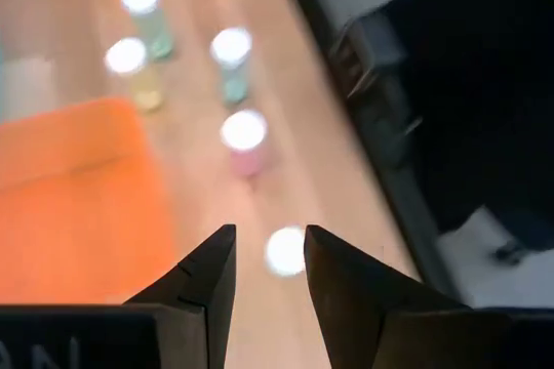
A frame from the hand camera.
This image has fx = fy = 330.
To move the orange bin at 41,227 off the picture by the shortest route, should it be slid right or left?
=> left
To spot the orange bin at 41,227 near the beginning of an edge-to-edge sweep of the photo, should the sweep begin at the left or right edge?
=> left
